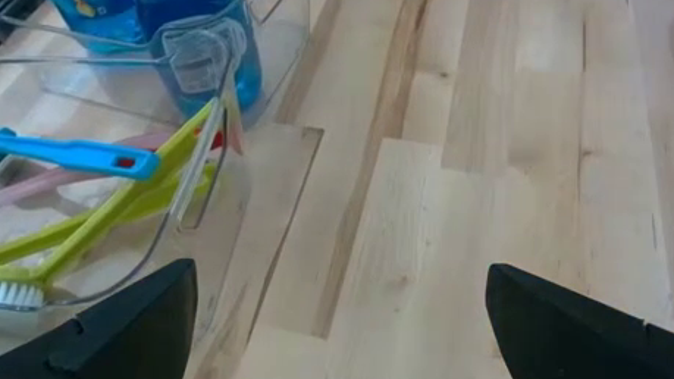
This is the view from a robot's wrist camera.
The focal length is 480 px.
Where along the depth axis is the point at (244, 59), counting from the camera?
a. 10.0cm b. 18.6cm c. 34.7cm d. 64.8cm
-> c
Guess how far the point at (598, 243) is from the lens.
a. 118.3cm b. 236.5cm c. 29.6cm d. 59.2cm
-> c
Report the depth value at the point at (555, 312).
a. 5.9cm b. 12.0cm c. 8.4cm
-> c
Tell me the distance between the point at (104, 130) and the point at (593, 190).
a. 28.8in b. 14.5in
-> b
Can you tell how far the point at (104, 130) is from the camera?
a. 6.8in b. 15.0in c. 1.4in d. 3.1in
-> b
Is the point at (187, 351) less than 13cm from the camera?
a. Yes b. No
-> a
